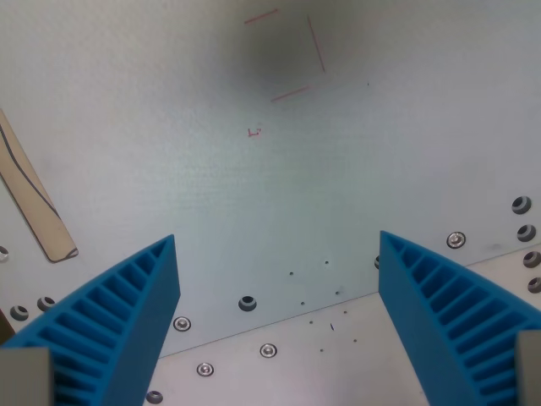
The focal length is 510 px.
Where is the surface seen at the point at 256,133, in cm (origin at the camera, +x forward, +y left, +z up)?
(32.5, 1.1, 4.8)

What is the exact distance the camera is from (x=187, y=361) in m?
0.399

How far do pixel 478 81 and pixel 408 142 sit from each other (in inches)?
2.11

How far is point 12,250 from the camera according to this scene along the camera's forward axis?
35.5 centimetres

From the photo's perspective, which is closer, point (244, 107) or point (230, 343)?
point (244, 107)

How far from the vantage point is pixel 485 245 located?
0.360 m

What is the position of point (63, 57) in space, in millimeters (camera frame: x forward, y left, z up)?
(303, 123, 88)

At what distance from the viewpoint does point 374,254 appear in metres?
0.363

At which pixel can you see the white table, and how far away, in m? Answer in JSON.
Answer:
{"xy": [254, 195], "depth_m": 0.343}

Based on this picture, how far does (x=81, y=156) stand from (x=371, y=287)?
0.720ft

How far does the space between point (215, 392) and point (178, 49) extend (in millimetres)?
265

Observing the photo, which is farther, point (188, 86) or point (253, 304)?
point (253, 304)

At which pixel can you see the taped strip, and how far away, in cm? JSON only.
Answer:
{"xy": [34, 204], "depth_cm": 34.1}

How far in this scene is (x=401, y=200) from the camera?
13.65 inches

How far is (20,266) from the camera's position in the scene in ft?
1.182

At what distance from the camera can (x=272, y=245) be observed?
1.178 feet

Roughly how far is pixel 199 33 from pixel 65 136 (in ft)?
0.351

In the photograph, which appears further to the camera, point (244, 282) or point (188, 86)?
point (244, 282)

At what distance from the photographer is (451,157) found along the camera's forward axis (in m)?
0.334
